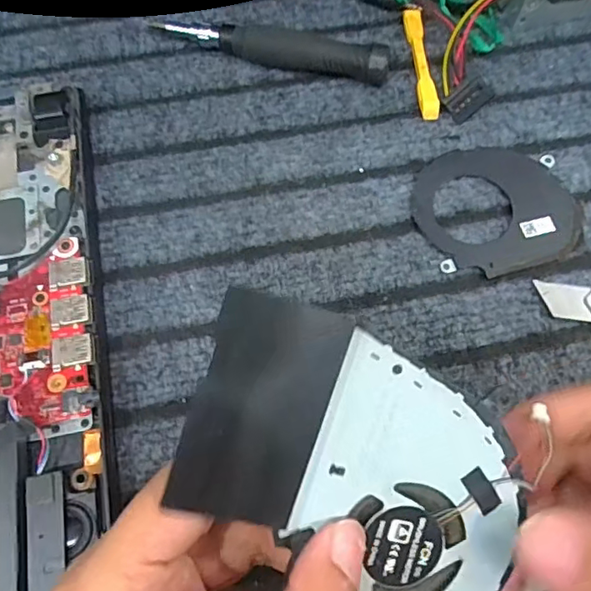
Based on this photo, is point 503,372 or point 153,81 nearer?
point 503,372

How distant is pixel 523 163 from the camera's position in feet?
0.959

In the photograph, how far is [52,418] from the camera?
22.7 centimetres

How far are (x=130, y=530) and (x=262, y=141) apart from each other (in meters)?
0.216

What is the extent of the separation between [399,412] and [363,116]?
200 mm

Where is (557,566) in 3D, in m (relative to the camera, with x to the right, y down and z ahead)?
(0.071, 0.073, 0.148)

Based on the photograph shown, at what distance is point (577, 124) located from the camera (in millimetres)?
304

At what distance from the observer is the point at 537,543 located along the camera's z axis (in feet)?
0.495

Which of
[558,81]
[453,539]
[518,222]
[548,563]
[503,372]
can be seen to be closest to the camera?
[548,563]

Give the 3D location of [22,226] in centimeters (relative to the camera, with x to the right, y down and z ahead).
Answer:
(-13.4, -3.4, 26.8)

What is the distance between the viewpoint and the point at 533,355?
256 millimetres

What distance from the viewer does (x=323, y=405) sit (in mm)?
156

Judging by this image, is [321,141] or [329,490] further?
[321,141]

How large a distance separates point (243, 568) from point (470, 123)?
252 millimetres

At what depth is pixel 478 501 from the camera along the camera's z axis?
0.167 meters

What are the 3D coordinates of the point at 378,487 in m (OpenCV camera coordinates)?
(0.025, 0.057, 0.163)

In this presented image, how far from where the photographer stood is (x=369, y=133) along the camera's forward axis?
30.3 centimetres

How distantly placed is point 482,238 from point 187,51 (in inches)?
8.03

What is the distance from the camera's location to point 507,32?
33.0 centimetres

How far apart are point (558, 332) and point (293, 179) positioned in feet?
0.499

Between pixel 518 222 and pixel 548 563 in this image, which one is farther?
pixel 518 222

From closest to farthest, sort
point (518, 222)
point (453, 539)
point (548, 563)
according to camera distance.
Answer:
point (548, 563)
point (453, 539)
point (518, 222)

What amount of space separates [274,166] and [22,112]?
0.440 feet
